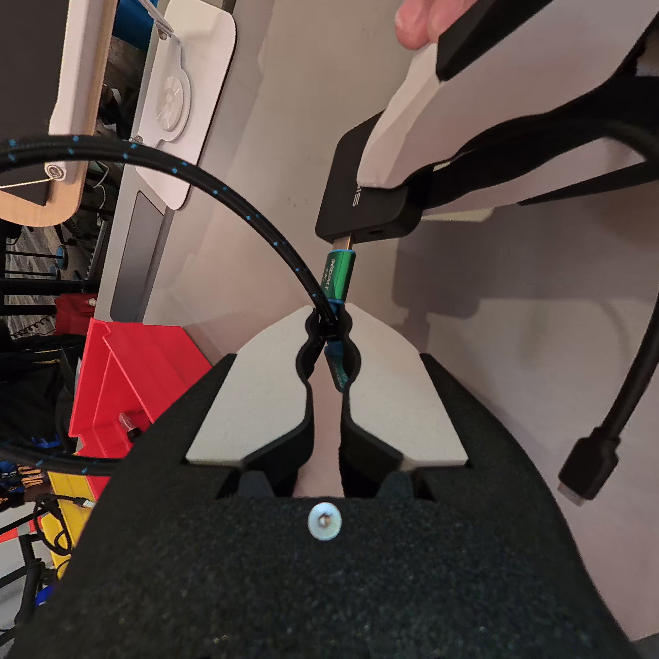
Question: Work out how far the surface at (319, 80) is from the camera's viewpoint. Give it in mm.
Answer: 249

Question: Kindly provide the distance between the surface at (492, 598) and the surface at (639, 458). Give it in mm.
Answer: 191

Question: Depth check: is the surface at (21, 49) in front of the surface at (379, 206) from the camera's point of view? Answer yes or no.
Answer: No

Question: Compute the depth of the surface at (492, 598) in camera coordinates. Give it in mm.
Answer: 41

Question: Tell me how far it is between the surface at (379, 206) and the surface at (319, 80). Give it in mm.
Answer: 217

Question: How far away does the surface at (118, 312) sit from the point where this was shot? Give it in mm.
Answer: 522

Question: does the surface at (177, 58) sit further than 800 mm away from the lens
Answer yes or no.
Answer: No

